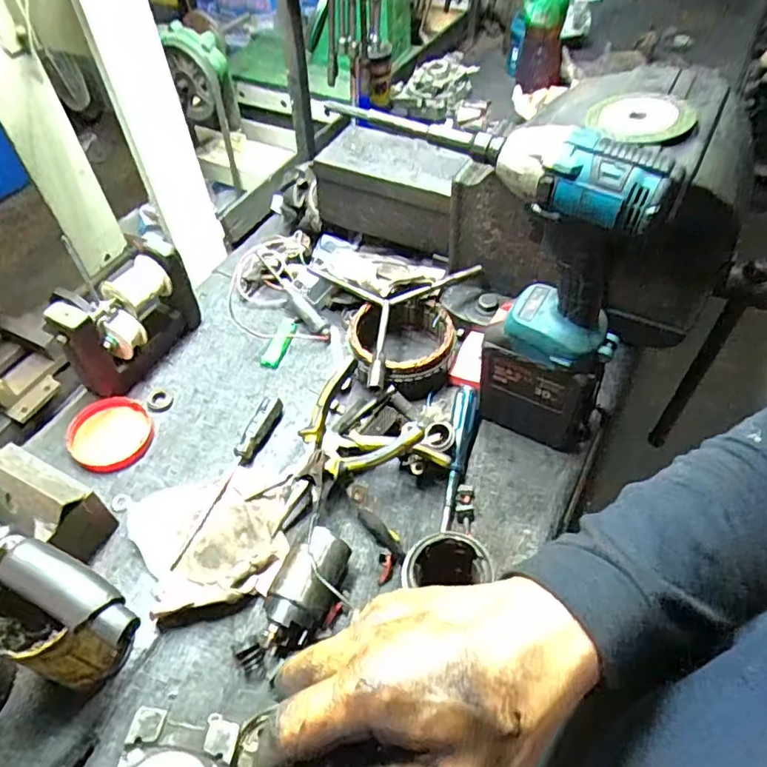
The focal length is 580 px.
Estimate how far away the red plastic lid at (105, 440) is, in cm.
65.1
